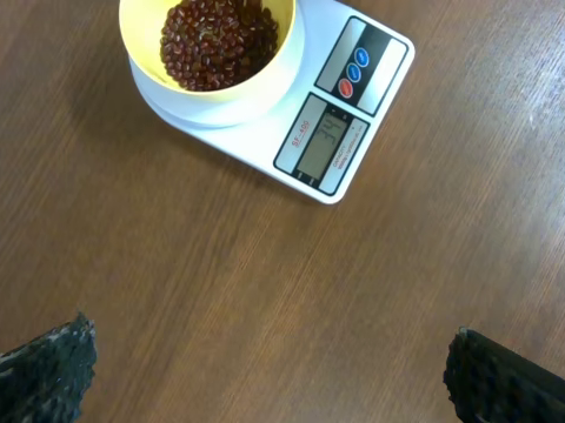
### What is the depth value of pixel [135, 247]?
Pixel [135, 247] has a depth from the camera of 32.7 centimetres.

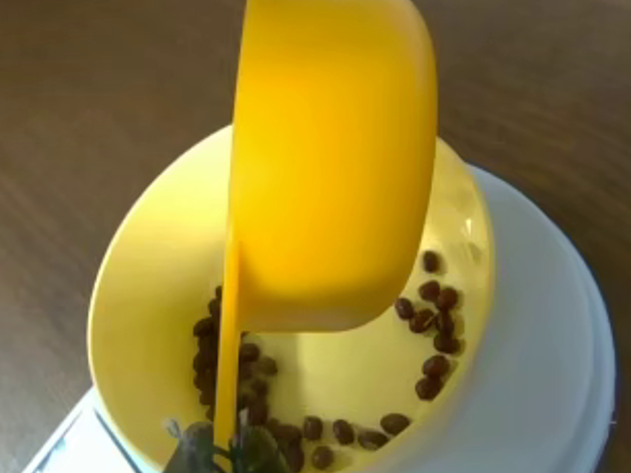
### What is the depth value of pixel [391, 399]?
Pixel [391, 399] has a depth from the camera of 20.0 centimetres.

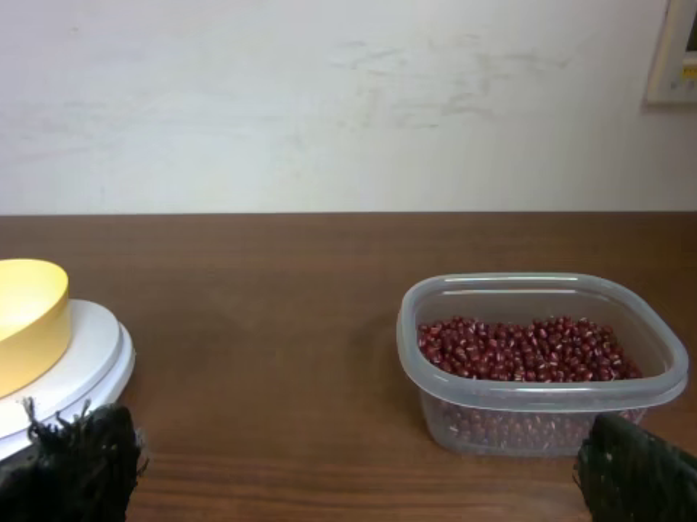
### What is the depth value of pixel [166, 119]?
Pixel [166, 119] has a depth from the camera of 58.5 centimetres.

